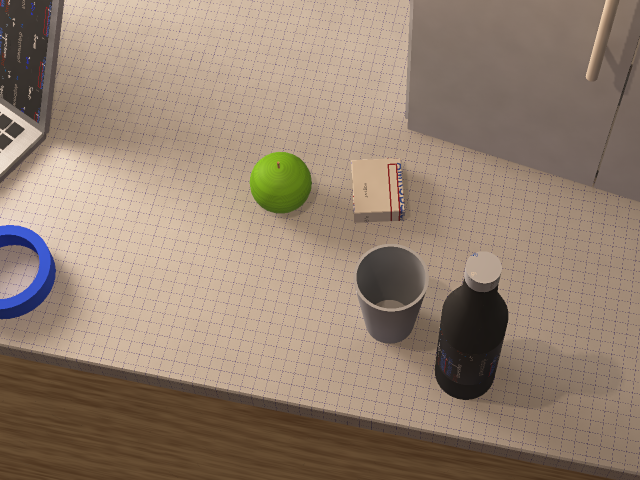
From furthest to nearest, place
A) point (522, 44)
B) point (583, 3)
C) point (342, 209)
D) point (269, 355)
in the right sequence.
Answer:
1. point (342, 209)
2. point (269, 355)
3. point (522, 44)
4. point (583, 3)

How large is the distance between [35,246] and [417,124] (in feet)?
1.421

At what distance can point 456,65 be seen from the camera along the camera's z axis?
120.0cm

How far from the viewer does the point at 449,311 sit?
3.482ft

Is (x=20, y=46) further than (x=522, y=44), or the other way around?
(x=20, y=46)

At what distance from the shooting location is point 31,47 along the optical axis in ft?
4.216

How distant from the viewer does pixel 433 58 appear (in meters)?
1.205

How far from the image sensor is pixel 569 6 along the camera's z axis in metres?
1.063

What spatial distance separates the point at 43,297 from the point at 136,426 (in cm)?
80.5

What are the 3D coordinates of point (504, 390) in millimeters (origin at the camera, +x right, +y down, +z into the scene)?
(183, 150, 1186)

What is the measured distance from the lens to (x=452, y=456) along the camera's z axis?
1967 mm

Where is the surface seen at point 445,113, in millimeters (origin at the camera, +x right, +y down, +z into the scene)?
(134, -136, 1279)

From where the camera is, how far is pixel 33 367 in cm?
207.0

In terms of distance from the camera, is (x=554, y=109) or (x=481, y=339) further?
(x=554, y=109)

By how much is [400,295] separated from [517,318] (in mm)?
122

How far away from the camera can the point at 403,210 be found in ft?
4.144

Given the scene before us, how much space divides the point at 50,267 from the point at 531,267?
0.503 metres
